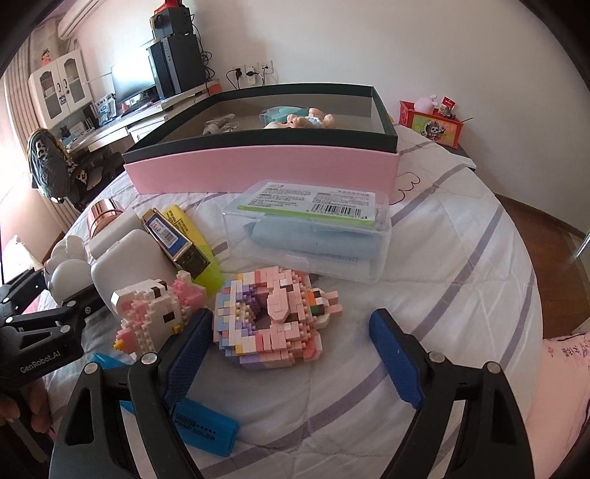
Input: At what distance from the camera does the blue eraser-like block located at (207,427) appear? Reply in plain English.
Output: The blue eraser-like block located at (207,427) appears at a camera distance of 7 cm.
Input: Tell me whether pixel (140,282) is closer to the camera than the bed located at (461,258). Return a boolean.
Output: True
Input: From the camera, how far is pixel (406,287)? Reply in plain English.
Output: The z-distance from the camera to pixel (406,287) is 12 cm.
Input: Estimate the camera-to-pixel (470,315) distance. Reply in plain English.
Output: Pixel (470,315) is at a depth of 10 cm.
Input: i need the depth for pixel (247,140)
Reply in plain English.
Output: From the lens, pixel (247,140) is about 16 cm away.
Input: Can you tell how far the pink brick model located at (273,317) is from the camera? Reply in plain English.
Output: Along the camera's viewing axis, the pink brick model located at (273,317) is 10 cm out.
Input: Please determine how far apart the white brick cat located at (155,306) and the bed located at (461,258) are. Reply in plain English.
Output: In the real scene, the white brick cat located at (155,306) and the bed located at (461,258) are separated by 18 cm, point to point.
